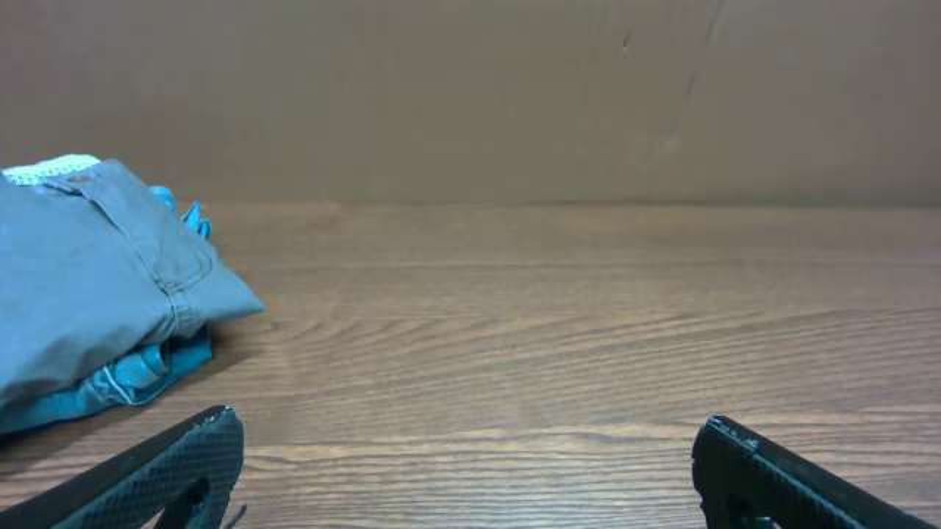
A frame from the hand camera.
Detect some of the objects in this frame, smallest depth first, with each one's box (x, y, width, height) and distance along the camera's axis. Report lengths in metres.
- folded blue denim clothing: [0, 160, 263, 254]; 0.284 m
- folded blue denim clothing: [0, 187, 212, 246]; 0.286 m

